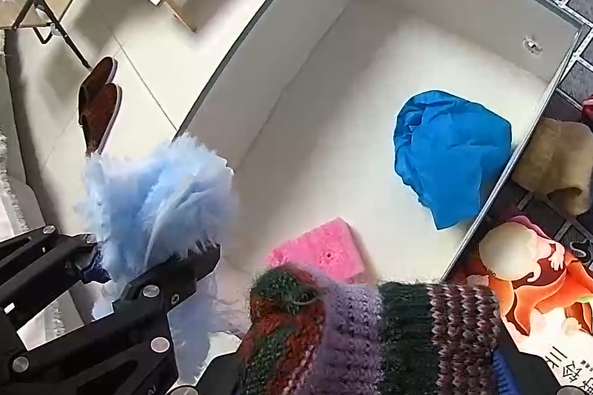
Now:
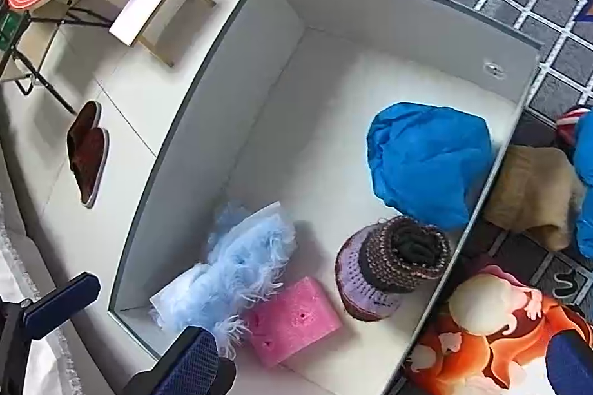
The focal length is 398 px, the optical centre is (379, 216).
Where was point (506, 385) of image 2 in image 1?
[526, 332]
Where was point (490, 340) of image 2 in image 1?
[515, 285]
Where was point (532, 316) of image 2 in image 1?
[555, 266]
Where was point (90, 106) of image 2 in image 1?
[106, 62]
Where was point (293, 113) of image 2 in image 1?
[337, 66]
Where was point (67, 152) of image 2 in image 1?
[77, 105]
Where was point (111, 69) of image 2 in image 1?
[132, 29]
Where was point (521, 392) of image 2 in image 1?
[540, 340]
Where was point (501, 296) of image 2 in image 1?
[528, 244]
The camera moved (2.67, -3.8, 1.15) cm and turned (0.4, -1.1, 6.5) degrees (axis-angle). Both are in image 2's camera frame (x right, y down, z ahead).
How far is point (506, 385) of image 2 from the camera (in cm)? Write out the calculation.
Same point in image 1: (526, 332)
Lens distortion: too large to triangulate
Estimated depth: about 21.1 cm
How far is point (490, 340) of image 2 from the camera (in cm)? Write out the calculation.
Same point in image 1: (515, 285)
Lens distortion: too large to triangulate
Estimated depth: about 21.7 cm
